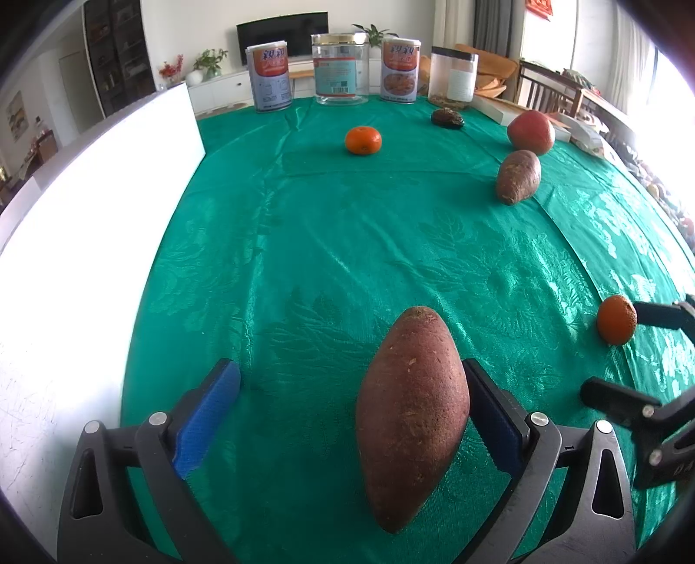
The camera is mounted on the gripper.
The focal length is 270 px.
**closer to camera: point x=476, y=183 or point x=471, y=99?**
point x=476, y=183

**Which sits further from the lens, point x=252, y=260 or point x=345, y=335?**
point x=252, y=260

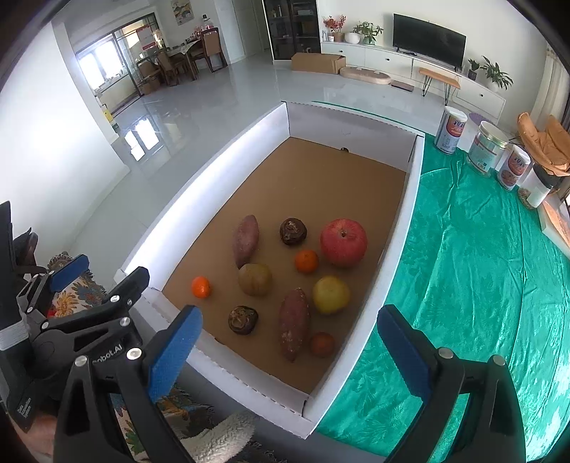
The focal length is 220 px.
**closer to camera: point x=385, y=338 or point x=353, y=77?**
point x=385, y=338

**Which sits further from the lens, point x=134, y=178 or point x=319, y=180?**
point x=134, y=178

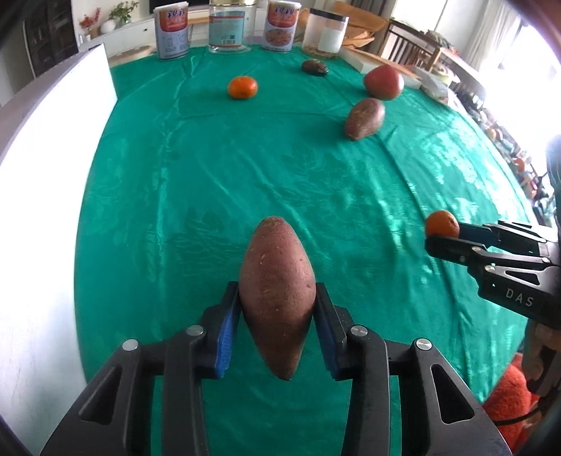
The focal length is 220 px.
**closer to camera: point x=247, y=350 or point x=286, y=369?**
point x=286, y=369

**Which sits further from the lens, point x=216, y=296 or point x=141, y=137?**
point x=141, y=137

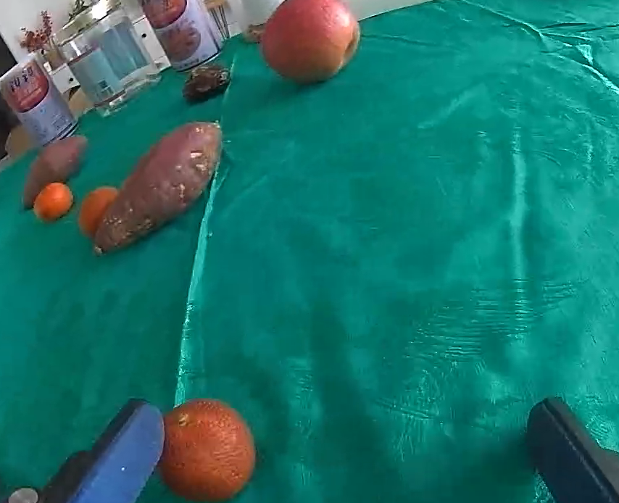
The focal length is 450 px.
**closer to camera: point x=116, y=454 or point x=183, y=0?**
point x=116, y=454

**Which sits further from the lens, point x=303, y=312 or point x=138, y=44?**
point x=138, y=44

